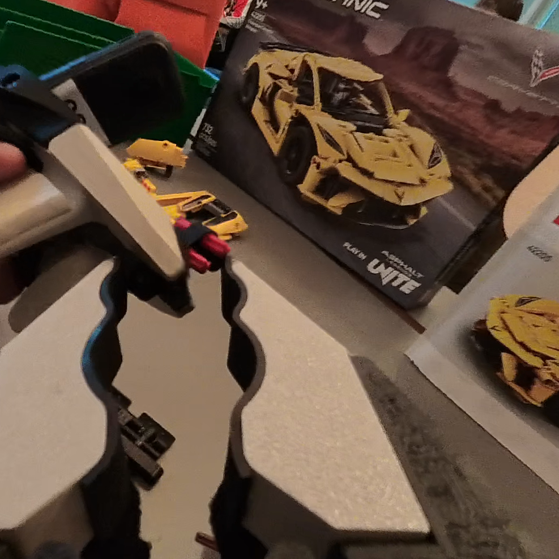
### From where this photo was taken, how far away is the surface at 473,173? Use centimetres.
About 49.5 centimetres.

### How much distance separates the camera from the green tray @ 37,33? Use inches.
About 17.5 inches.

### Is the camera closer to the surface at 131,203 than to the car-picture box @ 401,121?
Yep.

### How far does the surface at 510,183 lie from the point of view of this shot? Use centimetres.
About 48.0 centimetres.

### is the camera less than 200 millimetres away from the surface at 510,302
Nope.

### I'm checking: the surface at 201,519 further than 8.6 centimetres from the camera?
Yep.

